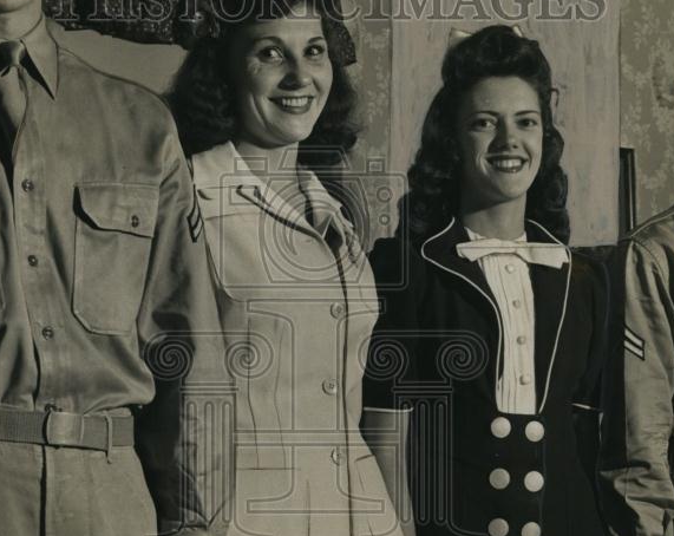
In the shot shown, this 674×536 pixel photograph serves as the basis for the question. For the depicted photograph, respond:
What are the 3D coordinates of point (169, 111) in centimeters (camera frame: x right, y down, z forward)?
(-30, -28, 294)

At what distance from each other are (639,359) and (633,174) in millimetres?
347

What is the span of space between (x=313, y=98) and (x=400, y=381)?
0.54m

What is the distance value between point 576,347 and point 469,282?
9.4 inches

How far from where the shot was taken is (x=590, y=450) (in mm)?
3061

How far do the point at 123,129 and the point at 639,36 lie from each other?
1.00 metres

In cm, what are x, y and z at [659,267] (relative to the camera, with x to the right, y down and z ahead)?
(61, 0, 313)

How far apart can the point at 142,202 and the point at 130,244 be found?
0.26 ft

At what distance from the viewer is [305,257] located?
117 inches

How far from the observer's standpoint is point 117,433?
2.80 m

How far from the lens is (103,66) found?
2.94 metres

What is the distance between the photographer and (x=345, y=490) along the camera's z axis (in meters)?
2.96

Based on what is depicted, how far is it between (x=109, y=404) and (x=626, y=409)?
97 cm

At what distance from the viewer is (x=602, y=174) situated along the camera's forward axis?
309 centimetres

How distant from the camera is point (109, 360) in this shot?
281cm

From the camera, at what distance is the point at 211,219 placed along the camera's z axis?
9.65 feet

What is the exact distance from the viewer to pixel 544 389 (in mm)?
3034

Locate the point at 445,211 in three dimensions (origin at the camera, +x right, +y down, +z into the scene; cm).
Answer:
(20, -10, 303)
